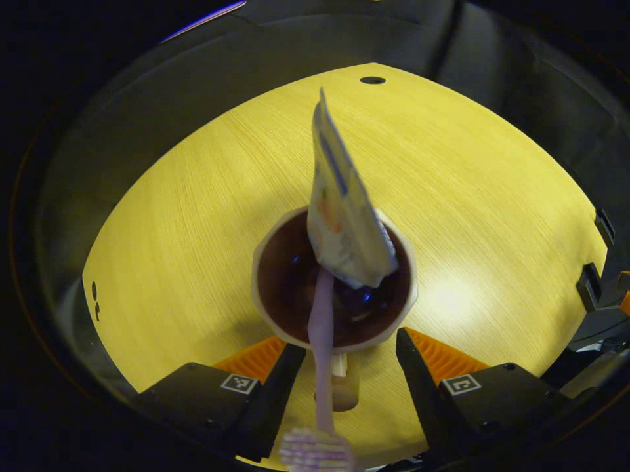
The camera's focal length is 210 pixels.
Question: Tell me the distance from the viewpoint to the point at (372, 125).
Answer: I'd estimate 26.8 cm.

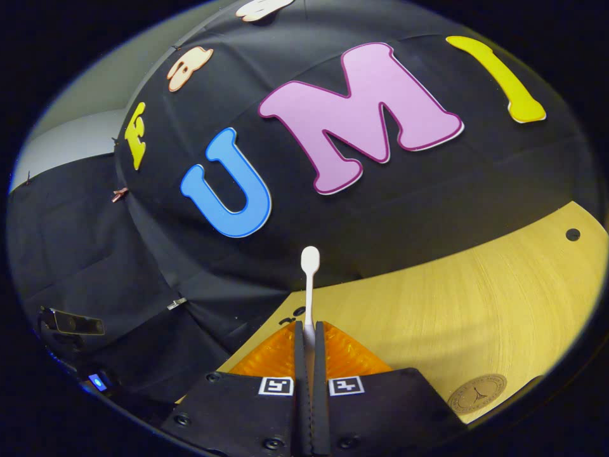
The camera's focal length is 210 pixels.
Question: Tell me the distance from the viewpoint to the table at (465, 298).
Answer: I'd estimate 29.8 cm.

